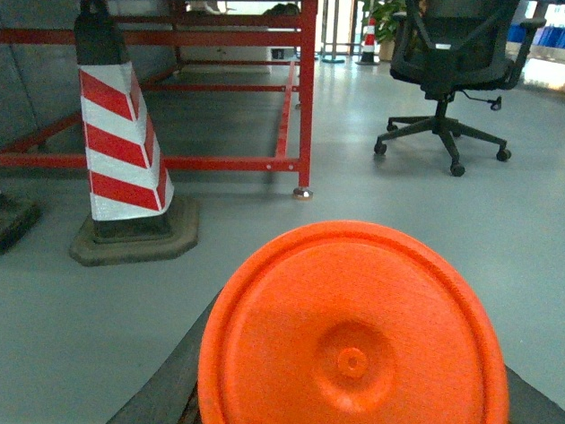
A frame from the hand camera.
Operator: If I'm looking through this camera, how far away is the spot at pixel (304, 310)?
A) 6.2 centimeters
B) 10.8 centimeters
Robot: A
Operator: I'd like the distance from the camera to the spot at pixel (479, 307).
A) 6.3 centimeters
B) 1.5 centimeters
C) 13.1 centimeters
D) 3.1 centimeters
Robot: A
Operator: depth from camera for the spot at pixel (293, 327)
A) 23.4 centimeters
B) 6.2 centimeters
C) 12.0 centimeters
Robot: B
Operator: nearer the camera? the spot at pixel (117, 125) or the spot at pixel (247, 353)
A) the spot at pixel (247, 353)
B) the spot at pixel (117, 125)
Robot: A
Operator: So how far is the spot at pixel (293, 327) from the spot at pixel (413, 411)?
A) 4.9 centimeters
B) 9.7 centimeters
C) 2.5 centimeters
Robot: C
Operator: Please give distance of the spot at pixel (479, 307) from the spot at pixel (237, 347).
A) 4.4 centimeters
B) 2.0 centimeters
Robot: A
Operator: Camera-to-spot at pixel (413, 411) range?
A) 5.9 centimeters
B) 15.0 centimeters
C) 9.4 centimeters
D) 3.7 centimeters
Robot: A
